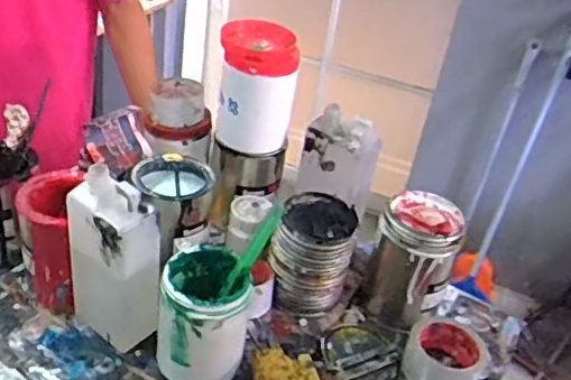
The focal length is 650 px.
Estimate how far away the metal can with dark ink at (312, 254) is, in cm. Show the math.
Edges: (327, 193), (293, 313)
Actual size ≈ 16.9 cm
Size in pixels = √((327 - 293)² + (313 - 193)²) = 125 px
Depth = focal length · actual size / size in pixels = 650 · 16.9 / 125 = 87.9 cm
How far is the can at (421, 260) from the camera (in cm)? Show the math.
Edges: (435, 193), (386, 326)
Actual size ≈ 19.5 cm
Size in pixels = √((435 - 386)² + (326 - 193)²) = 142 px
Depth = focal length · actual size / size in pixels = 650 · 19.5 / 142 = 89.3 cm
